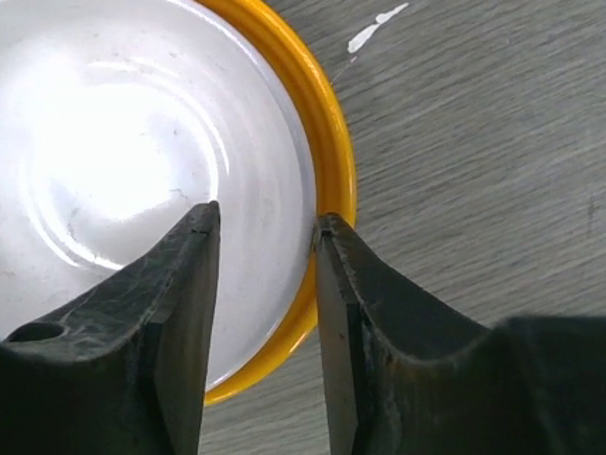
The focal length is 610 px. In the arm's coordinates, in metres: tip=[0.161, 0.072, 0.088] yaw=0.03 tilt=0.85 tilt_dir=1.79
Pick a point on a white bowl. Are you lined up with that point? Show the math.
White bowl: pixel (85, 109)
Spot straight below the gripper: (272, 221)
Gap right in the picture: about -0.055 m
Gap up in the picture: about 0.030 m
Picture right, in the arm's axes = (cos(yaw), sin(yaw)) = (cos(0.03), sin(0.03)) = (1.000, 0.030)
Picture up, in the arm's axes = (-sin(yaw), cos(yaw)) = (-0.030, 1.000)
Move = gap right * picture right + gap up * picture up = -0.055 * (1.000, 0.030) + 0.030 * (-0.030, 1.000) = (-0.056, 0.028) m
Goal = tip + move = (0.161, 0.072) + (-0.056, 0.028) = (0.105, 0.100) m
Distance to move = sqrt((-0.056)^2 + 0.028^2) = 0.063 m
Lined up (within 0.02 m)? 0.063 >= 0.02, so no
